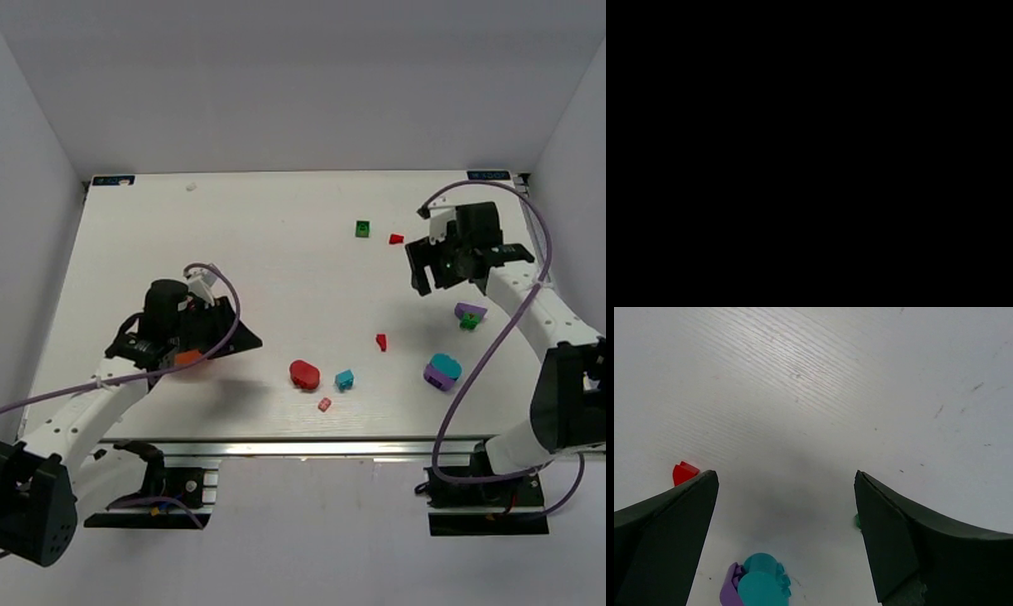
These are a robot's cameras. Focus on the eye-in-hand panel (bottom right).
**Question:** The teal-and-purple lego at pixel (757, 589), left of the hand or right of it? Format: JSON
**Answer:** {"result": "left"}

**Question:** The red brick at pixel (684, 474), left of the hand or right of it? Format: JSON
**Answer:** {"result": "left"}

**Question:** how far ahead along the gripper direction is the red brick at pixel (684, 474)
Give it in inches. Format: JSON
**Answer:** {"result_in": 2.1}

